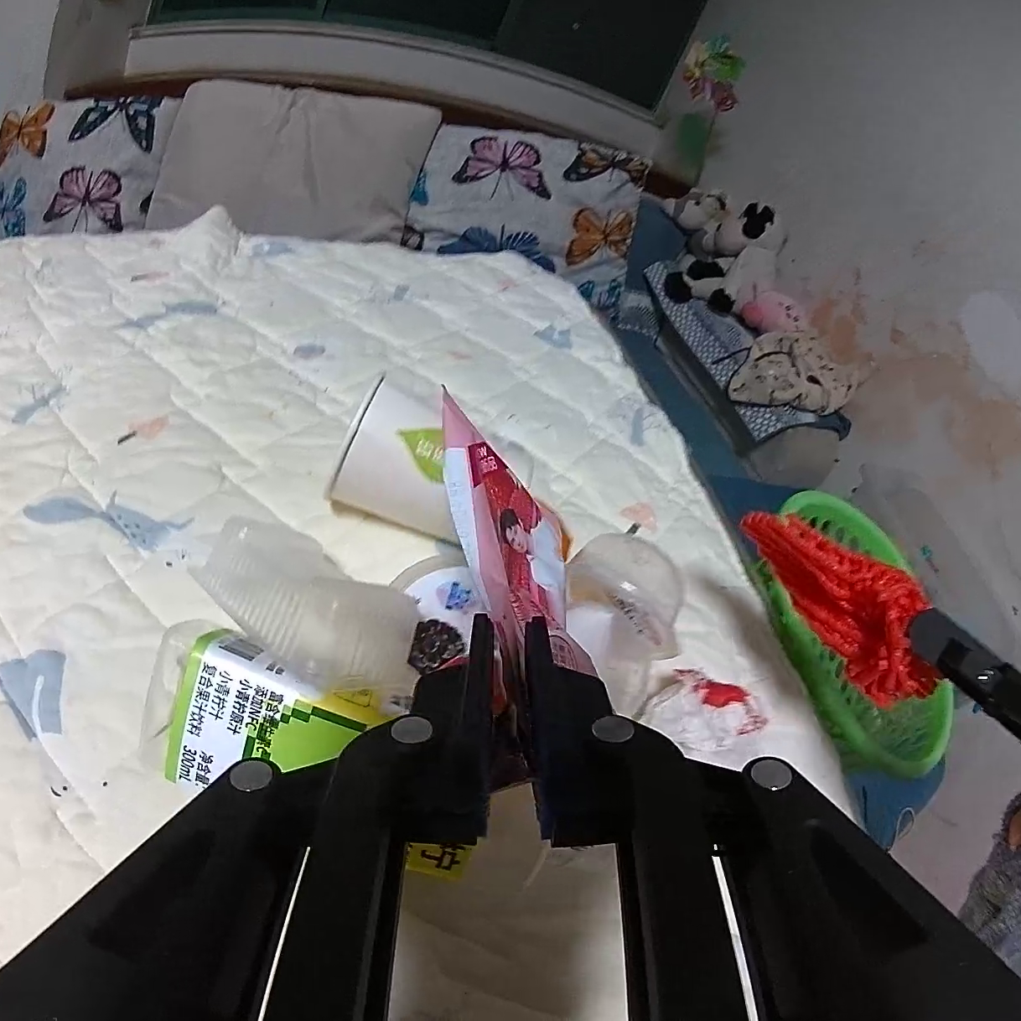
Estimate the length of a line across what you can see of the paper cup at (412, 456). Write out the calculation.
Physical size ~ 5.5 cm
Opposite edges: (390, 520), (430, 406)
Apparent size = sqrt((430 - 390)**2 + (520 - 406)**2) = 121 px
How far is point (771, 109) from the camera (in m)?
1.083
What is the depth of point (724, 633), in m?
0.281
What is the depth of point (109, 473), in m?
0.220
